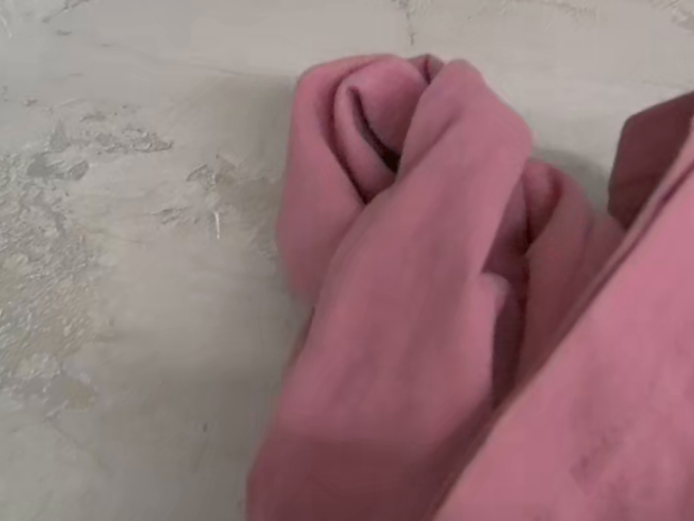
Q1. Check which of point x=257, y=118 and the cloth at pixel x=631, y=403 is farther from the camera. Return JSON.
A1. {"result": "point x=257, y=118"}

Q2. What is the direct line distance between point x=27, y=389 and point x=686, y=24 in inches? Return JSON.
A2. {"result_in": 12.7}

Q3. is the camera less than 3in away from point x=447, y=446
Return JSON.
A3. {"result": false}

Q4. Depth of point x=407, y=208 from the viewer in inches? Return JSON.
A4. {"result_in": 5.8}

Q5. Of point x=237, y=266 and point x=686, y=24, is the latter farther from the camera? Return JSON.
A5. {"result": true}

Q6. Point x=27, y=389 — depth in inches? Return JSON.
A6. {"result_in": 8.0}

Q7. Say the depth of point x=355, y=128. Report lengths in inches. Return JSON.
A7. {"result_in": 7.4}

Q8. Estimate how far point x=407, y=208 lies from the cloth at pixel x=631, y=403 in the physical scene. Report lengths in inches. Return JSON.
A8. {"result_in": 2.3}

